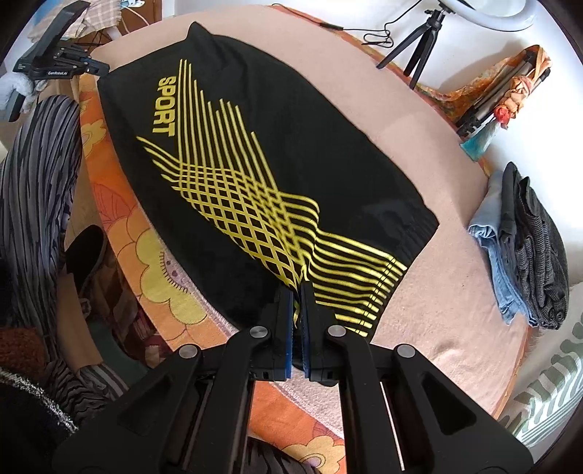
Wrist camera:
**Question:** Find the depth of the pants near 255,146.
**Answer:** Approximately 20.0 cm.

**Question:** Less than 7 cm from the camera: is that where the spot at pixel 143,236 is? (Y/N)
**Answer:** N

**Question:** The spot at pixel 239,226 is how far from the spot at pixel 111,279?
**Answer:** ~50.1 cm

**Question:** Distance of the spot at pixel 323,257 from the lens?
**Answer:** Close to 17.8 cm.

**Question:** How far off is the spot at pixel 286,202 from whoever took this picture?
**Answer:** Somewhere near 18.6 cm.

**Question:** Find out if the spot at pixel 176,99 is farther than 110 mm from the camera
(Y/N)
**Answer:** Y

